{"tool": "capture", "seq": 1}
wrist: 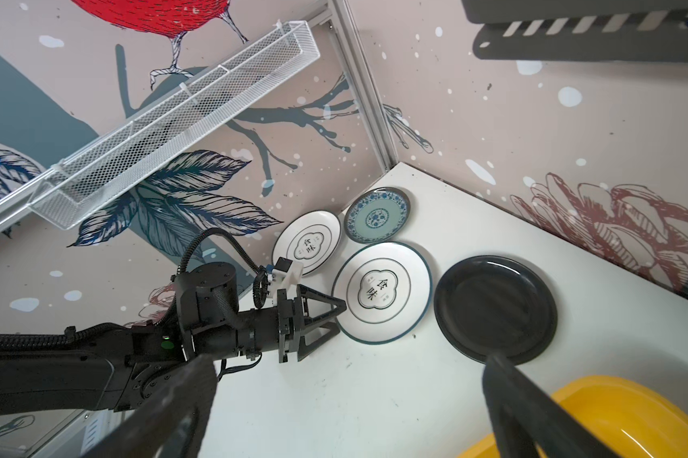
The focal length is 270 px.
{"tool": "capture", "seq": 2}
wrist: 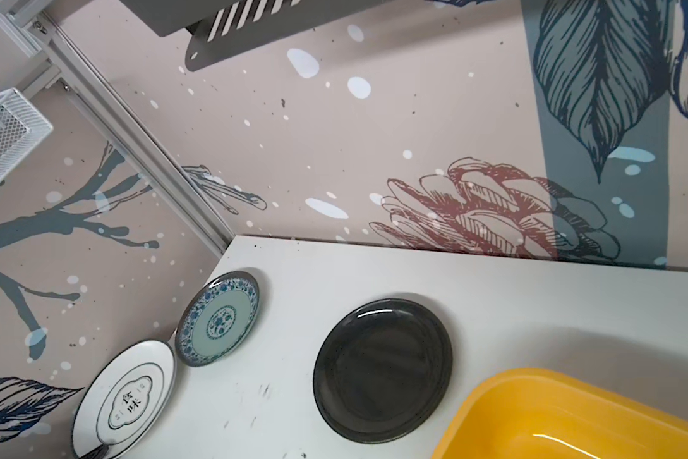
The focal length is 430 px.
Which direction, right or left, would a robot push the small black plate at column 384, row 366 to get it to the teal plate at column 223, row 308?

left

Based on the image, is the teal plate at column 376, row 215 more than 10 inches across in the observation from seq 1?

no

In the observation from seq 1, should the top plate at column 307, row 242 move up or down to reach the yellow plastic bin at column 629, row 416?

down

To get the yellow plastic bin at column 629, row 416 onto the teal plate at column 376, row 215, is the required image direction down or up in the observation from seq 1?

up

